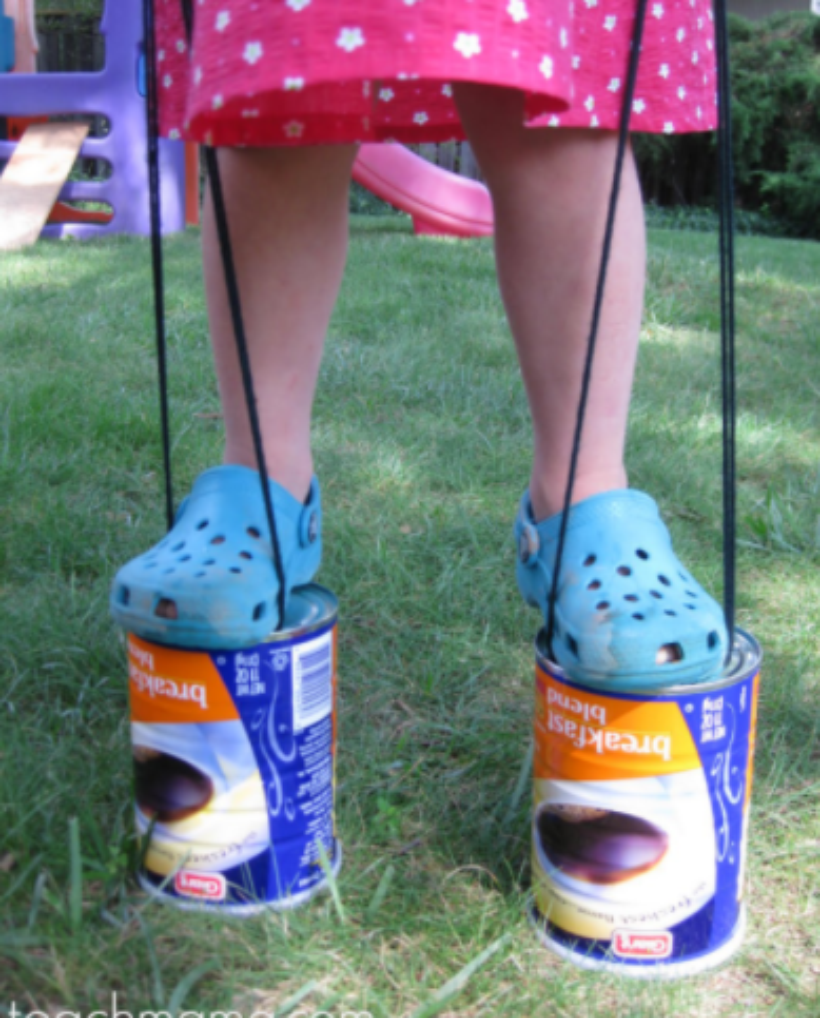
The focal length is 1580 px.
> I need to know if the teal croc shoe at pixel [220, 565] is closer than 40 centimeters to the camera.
No
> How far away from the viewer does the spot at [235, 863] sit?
About 80.2 centimeters
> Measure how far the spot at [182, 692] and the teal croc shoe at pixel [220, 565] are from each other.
About 6.7 centimeters
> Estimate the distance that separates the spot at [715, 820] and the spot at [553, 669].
About 10.9 centimeters
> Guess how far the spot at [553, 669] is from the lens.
About 80.3 centimeters
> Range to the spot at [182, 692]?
About 79.1 centimeters
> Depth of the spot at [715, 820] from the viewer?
About 78.6 centimeters
